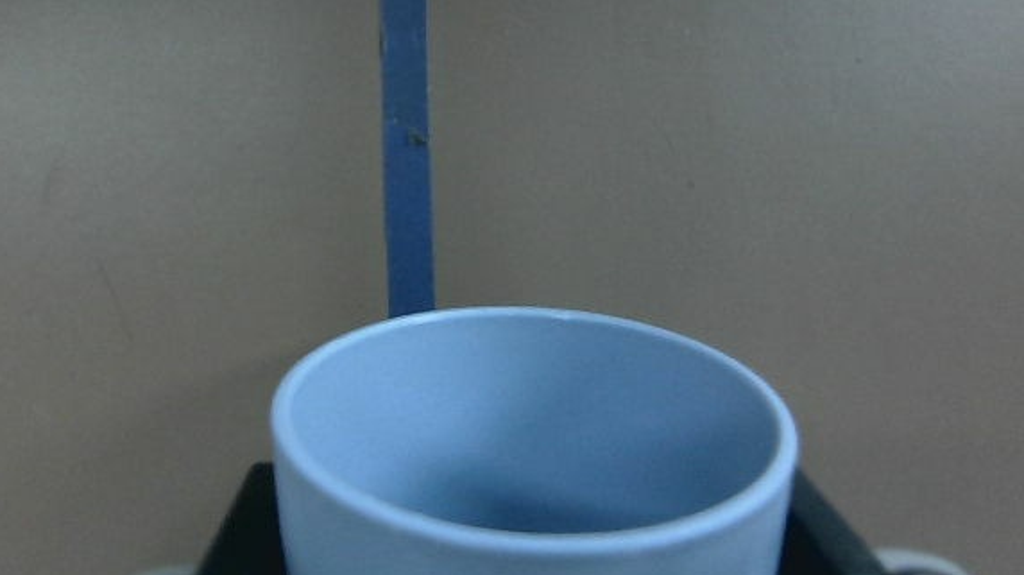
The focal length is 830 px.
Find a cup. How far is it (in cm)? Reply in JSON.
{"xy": [484, 461], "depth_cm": 16.4}
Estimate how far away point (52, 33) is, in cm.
17.2
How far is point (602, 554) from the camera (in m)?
0.108
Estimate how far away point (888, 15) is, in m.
0.196
